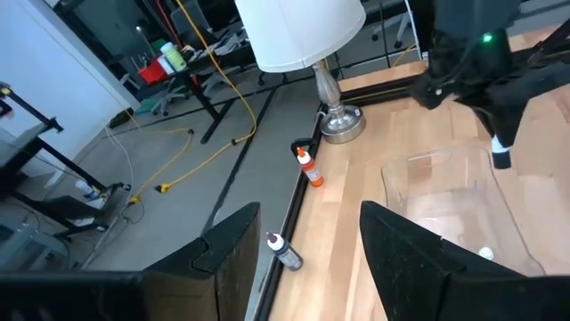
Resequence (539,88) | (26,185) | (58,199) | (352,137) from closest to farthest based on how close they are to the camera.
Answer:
(539,88) → (352,137) → (58,199) → (26,185)

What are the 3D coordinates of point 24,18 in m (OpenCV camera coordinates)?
(-3.709, -2.041, 4.035)

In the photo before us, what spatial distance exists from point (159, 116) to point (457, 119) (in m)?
4.735

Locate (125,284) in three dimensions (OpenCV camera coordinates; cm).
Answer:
(-2.0, 1.5, 3.5)

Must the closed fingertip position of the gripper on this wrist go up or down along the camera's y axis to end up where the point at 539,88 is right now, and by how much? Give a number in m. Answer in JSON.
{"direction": "up", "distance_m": 0.091}

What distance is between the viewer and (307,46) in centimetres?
54.9

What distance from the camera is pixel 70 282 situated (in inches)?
1.36

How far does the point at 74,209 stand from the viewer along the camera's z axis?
2816 mm

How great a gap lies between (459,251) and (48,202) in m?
3.537

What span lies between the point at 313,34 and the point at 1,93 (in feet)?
10.116

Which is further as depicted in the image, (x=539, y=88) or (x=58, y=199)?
(x=58, y=199)

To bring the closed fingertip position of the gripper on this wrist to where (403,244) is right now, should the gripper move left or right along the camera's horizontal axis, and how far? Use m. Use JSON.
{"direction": "right", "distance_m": 0.020}

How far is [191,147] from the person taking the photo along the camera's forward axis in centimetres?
335.6

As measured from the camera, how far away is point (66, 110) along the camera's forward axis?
14.592 feet

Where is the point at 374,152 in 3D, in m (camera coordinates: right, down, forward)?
(0.216, -0.028, 0.719)

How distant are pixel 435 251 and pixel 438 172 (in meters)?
0.599

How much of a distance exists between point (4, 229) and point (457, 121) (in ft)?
11.197

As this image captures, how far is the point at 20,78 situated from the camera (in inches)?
157.13

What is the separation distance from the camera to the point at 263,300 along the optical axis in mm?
554

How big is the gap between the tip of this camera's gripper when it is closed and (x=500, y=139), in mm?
362

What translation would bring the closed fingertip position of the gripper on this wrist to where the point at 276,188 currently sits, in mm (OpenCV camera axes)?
(-95, 172, 2073)

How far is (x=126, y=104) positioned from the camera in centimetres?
519.9

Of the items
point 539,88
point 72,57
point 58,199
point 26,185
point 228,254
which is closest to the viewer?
point 228,254

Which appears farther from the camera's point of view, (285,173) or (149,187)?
(149,187)

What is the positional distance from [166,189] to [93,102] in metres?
3.031

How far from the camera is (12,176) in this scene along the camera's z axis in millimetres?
2519

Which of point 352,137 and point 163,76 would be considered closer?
point 352,137
